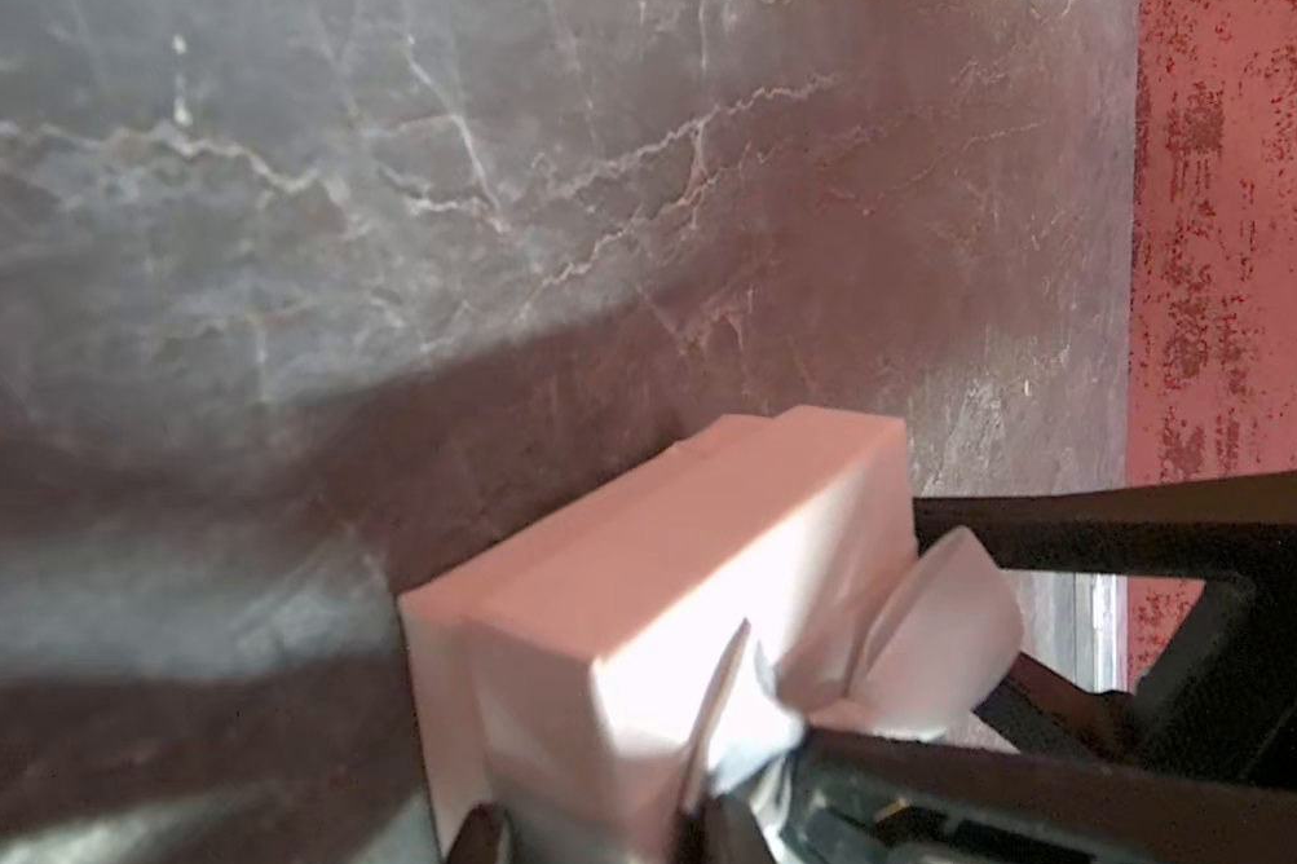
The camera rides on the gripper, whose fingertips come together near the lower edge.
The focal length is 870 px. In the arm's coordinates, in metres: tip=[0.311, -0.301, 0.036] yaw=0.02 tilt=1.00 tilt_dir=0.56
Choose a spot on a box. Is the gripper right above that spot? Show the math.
Box: at (666, 571)
Spot straight below the gripper: (609, 843)
Gap right in the picture ~ 0.007 m
Gap up in the picture ~ 0.027 m
Picture right, in the arm's axes = (cos(yaw), sin(yaw)) = (cos(0.02), sin(0.02)) = (1.000, 0.020)
Picture up, in the arm's axes = (-sin(yaw), cos(yaw)) = (-0.020, 1.000)
Move = gap right * picture right + gap up * picture up = 0.007 * (1.000, 0.020) + 0.027 * (-0.020, 1.000) = (0.006, 0.027) m
Goal = tip + move = (0.311, -0.301) + (0.006, 0.027) = (0.317, -0.274) m
Length of the move = sqrt(0.006**2 + 0.027**2) = 0.028 m
Lined up (within 0.02 m)? 0.028 >= 0.02, so no
